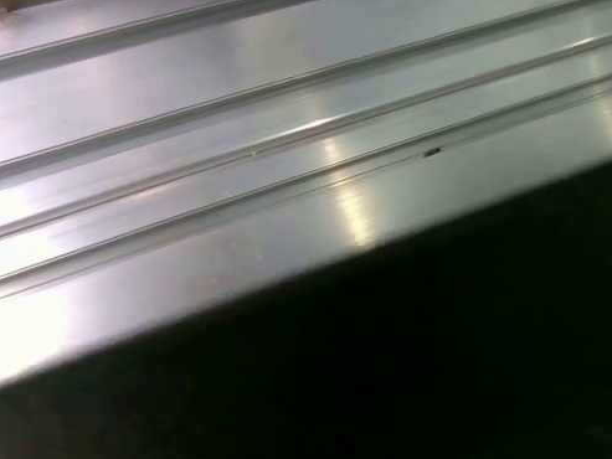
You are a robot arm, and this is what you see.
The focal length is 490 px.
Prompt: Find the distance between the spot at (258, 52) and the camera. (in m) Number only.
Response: 0.207

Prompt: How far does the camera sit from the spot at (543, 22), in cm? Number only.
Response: 24.1

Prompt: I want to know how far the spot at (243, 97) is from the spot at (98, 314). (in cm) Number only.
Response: 10.2

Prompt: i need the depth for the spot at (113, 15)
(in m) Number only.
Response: 0.195

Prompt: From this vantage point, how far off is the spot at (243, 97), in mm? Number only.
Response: 204

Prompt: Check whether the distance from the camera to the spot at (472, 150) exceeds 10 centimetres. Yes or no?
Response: yes

